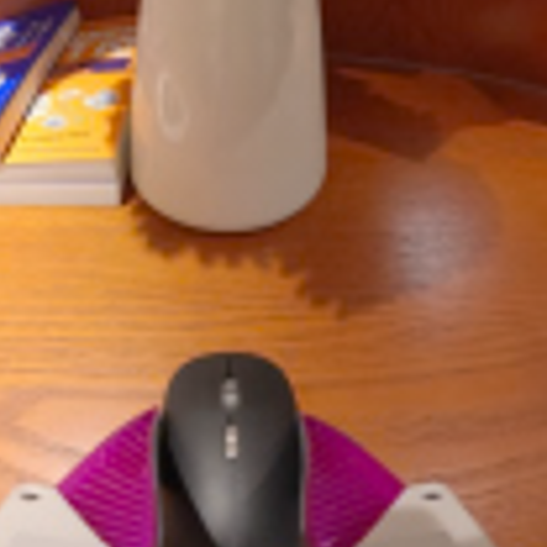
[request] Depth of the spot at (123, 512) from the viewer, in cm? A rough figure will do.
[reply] 9cm
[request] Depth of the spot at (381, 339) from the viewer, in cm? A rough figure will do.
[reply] 24cm
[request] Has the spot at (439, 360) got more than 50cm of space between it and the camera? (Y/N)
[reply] N
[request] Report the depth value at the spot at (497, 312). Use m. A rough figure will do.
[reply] 0.26m
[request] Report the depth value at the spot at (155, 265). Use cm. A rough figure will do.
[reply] 26cm
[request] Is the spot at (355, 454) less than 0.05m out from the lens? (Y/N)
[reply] N
